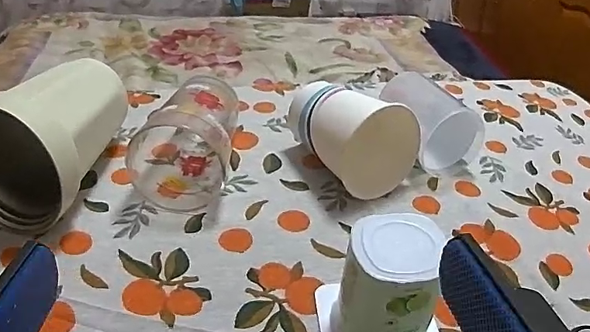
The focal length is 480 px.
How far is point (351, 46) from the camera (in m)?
1.378
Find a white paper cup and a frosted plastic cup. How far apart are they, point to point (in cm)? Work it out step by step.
White paper cup: at (359, 136), depth ≈ 30.1 cm
Frosted plastic cup: at (437, 123), depth ≈ 32.8 cm
Offset in the image plane ≈ 6.6 cm
Depth offset = 32.8 - 30.1 = 2.7 cm
Straight-line distance = √(offset in the image plane² + depth offset²) = √(6.6² + 2.7²) = 7.1 cm
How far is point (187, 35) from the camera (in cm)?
142.0
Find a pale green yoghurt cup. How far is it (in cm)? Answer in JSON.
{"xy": [390, 296], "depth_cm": 18.6}
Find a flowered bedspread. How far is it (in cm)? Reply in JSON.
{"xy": [220, 44], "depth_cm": 135.6}
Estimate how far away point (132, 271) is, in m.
0.263
